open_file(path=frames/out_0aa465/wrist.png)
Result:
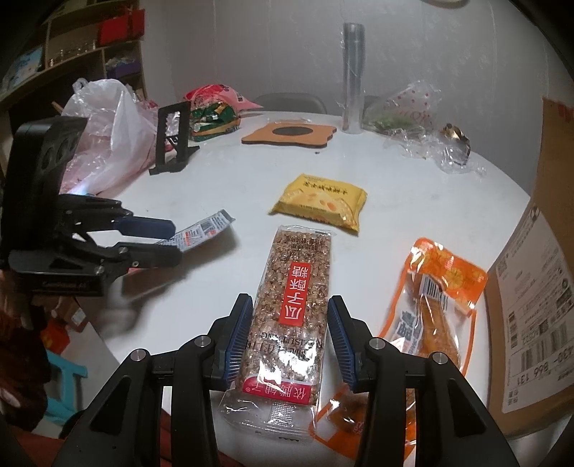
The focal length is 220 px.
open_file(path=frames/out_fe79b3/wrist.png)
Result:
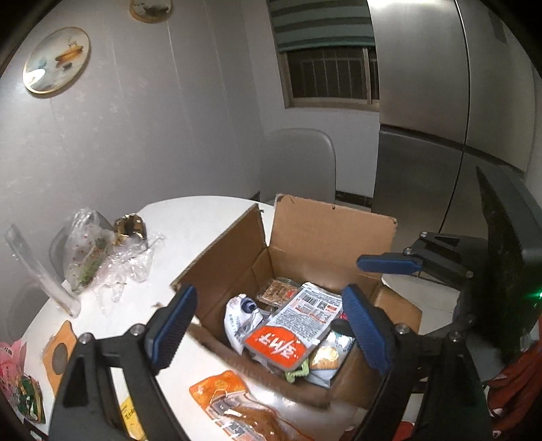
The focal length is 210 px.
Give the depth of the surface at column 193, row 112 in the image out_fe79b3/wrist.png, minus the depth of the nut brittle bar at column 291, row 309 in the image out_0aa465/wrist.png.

1055 mm

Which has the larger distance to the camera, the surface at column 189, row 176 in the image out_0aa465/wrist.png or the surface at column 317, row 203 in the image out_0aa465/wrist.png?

The surface at column 189, row 176 in the image out_0aa465/wrist.png

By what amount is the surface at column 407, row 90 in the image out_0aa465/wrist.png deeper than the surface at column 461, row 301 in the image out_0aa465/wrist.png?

About 231 mm

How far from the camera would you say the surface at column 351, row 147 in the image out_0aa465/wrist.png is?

About 406 mm

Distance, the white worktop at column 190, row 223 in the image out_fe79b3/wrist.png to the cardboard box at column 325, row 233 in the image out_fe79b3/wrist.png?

About 437 mm

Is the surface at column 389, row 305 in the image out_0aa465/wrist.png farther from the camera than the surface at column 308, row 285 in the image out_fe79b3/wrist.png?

No

